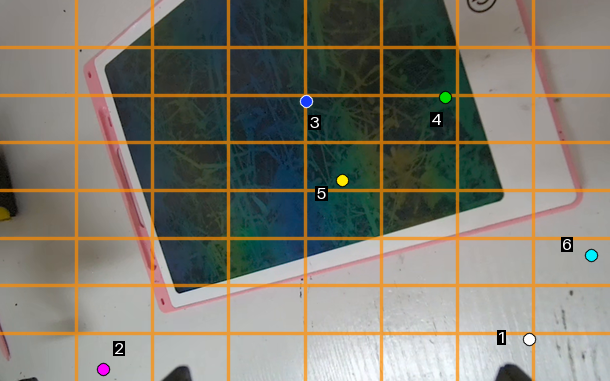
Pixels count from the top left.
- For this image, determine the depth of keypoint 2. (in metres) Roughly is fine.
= 0.31
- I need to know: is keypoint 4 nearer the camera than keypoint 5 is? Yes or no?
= yes
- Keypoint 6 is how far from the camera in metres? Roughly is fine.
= 0.14
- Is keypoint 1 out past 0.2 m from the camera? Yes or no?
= no
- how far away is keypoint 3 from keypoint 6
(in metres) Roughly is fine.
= 0.16
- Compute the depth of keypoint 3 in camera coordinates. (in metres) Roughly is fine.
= 0.19
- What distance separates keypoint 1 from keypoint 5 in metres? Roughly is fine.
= 0.12
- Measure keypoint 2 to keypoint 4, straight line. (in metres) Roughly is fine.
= 0.35
